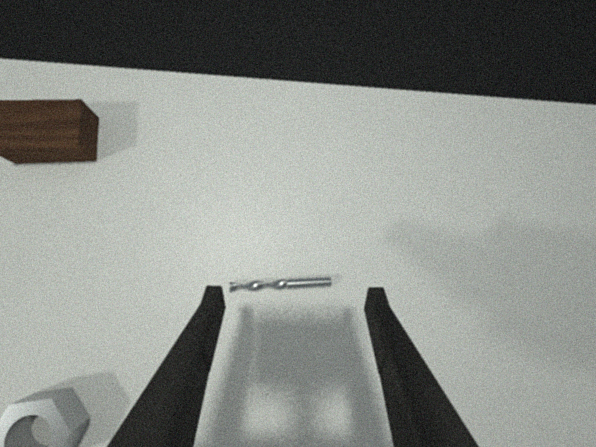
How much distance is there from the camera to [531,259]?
247 mm

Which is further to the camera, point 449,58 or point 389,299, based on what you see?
point 449,58

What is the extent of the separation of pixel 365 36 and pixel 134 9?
90.0 cm

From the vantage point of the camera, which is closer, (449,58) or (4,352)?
(4,352)

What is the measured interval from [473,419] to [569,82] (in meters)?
1.649

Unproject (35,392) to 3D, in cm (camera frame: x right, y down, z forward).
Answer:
(-16.6, 10.7, 19.0)

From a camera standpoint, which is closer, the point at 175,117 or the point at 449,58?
the point at 175,117

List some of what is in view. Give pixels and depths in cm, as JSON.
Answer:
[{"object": "nut", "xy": [19, 432], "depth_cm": 17.7}, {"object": "block", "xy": [43, 131], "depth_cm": 19.9}]

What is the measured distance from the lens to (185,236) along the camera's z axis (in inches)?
8.64

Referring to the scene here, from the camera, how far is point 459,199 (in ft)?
0.822

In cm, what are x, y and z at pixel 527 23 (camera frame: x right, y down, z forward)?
(99.6, -87.2, 133.3)

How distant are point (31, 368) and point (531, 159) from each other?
0.407 metres

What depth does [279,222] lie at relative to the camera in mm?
230

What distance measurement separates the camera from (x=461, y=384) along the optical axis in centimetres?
22.2

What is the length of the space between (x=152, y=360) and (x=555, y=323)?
297 mm

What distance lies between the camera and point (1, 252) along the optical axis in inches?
8.00

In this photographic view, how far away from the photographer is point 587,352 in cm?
23.7

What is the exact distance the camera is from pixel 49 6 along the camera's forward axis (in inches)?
43.04
